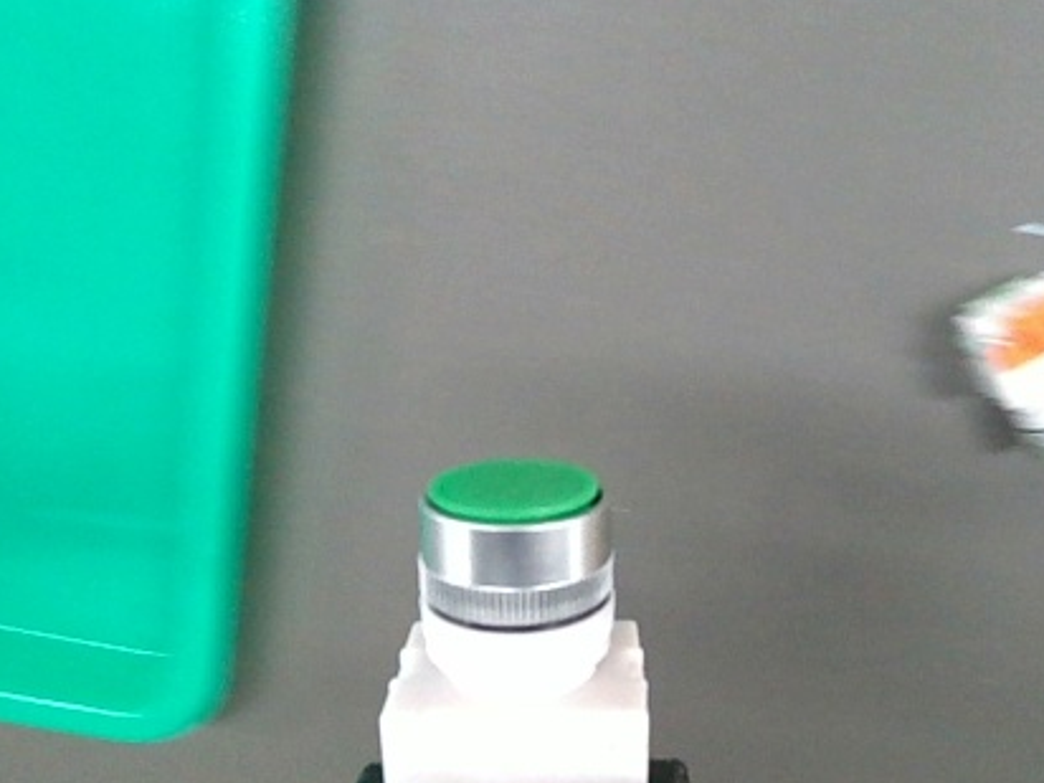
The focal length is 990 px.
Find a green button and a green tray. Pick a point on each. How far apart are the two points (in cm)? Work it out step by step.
Green button: at (510, 490), depth ≈ 14.3 cm
Green tray: at (31, 62), depth ≈ 32.6 cm
Difference in the image plane ≈ 22.6 cm
Depth difference = 32.6 − 14.3 = 18.3 cm
Total distance = √(difference in the image plane² + depth difference²) = √(22.6² + 18.3²) = 29.1 cm
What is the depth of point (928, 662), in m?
0.409
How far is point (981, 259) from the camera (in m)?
0.351
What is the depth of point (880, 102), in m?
0.332
